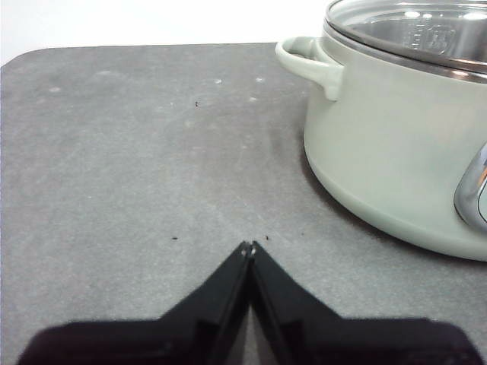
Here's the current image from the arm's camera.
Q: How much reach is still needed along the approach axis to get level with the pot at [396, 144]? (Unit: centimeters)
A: 9.0 centimeters forward.
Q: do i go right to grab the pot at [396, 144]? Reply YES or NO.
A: YES.
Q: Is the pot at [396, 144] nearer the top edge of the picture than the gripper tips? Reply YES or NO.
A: YES.
